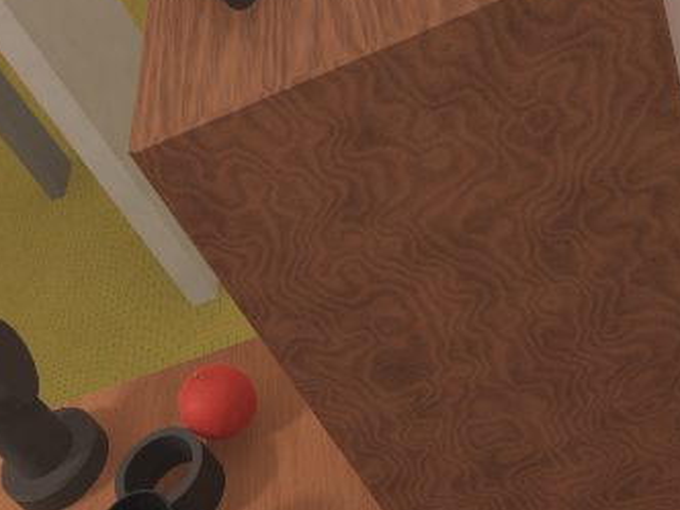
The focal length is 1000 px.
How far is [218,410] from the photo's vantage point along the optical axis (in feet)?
3.143

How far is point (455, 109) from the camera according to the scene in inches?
20.13

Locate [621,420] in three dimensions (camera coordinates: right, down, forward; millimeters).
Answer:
(193, 114, 691)

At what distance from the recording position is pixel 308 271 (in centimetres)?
57.7

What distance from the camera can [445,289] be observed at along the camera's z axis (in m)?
0.595

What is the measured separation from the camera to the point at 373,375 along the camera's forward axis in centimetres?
64.1

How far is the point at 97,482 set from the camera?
1038mm

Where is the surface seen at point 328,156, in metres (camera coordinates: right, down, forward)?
(-0.006, -0.051, 0.524)

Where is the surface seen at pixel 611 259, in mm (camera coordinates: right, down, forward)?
(157, 3, 588)

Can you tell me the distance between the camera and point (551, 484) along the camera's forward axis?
2.413 feet

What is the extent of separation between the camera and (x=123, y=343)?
2.674 m

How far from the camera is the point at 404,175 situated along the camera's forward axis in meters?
0.536
